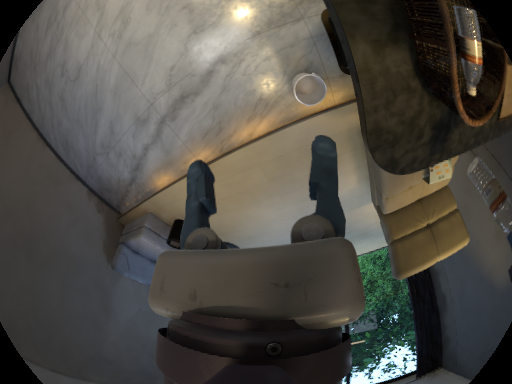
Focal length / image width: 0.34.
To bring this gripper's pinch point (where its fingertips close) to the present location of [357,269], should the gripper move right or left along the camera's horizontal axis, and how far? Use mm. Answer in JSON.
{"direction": "right", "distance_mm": 26}

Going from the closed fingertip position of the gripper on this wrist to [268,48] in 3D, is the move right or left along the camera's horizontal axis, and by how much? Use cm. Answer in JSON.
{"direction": "right", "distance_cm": 7.2}

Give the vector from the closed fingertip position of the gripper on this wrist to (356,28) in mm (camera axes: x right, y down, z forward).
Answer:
(182, -276, 54)

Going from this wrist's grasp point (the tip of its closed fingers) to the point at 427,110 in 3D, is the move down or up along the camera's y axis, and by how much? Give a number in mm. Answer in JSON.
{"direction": "up", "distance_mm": 192}

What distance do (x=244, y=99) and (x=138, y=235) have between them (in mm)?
1789

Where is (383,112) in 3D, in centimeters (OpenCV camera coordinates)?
(29.8, -18.6, 29.7)

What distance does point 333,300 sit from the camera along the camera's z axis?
3.4 centimetres

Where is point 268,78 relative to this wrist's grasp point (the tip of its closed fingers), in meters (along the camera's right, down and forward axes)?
(0.077, -0.697, 0.813)

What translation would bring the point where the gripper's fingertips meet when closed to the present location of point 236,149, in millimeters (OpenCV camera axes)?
(-139, -275, 1065)

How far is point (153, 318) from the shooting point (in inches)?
77.89

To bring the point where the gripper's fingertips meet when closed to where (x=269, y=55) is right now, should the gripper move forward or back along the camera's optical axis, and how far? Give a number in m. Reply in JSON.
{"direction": "forward", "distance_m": 0.697}

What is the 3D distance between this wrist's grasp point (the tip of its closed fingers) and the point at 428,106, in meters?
0.508

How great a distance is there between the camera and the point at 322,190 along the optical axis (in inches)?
3.12

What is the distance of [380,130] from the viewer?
33.3 cm

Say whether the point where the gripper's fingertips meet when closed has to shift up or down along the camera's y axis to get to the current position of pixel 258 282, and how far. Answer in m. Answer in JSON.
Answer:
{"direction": "down", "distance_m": 0.049}

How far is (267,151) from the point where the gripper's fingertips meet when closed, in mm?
1106

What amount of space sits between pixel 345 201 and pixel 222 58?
1.623m

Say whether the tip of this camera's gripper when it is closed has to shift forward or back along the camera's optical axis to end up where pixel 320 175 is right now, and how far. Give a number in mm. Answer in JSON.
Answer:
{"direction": "back", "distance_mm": 37}

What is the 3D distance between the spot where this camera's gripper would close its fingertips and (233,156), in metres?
1.149

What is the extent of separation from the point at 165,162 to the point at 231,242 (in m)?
1.381
